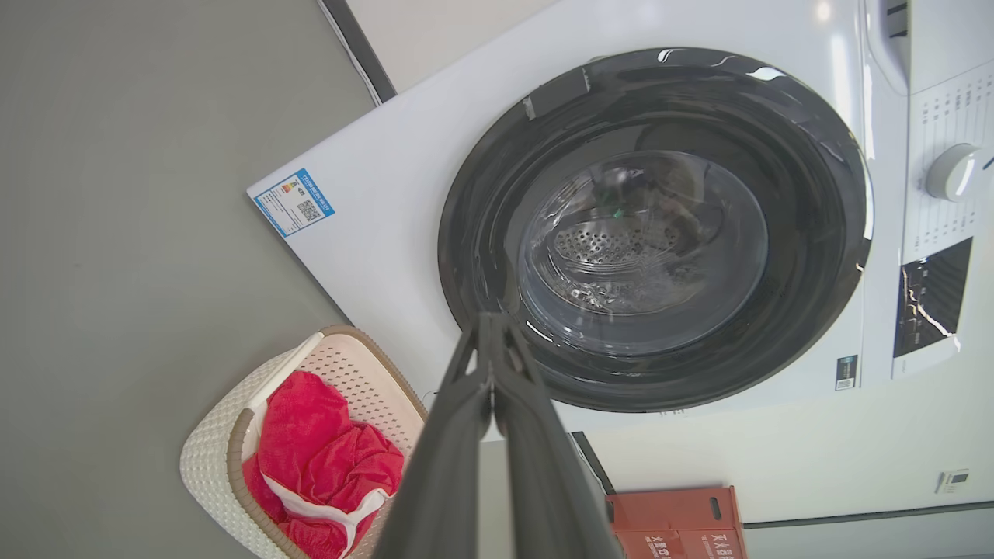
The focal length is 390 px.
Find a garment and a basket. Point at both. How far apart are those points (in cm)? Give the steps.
Garment: at (326, 464), depth ≈ 52.1 cm
Basket: at (336, 354), depth ≈ 54.2 cm
Offset across the image ≈ 14.8 cm
Depth offset = 54.2 − 52.1 = 2.1 cm
Distance = √(offset across the image² + depth offset²) = √(14.8² + 2.1²) = 14.9 cm
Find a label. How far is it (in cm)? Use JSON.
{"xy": [295, 206], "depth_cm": 56.4}
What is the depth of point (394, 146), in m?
0.481
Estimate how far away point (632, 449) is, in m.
1.671
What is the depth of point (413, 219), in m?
0.532
